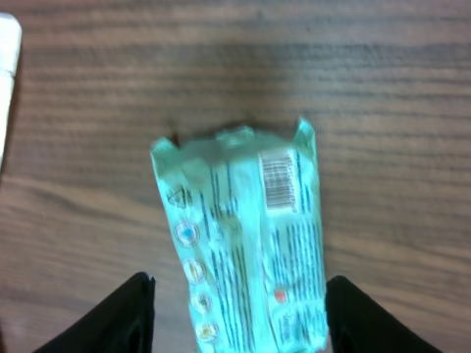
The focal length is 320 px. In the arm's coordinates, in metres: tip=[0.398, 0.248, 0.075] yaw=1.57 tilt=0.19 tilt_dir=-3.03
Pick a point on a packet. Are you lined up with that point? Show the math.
Packet: pixel (241, 216)
Where the gripper would land: (251, 224)
Error right in the picture ≈ -0.004 m
Error up in the picture ≈ 0.004 m
Picture right, in the arm's axes = (cos(yaw), sin(yaw)) = (cos(1.57), sin(1.57)) = (0.001, 1.000)
Picture up, in the arm's axes = (-sin(yaw), cos(yaw)) = (-1.000, 0.001)
Move = error right × picture right + error up × picture up = -0.004 × (0.001, 1.000) + 0.004 × (-1.000, 0.001) = (-0.004, -0.004) m
Target = tip + move = (0.398, 0.248) + (-0.004, -0.004) = (0.394, 0.244) m
Distance to move = √((-0.004)² + (-0.004)²) = 0.006 m
Lined up (within 0.02 m)? 0.006 < 0.02, so yes
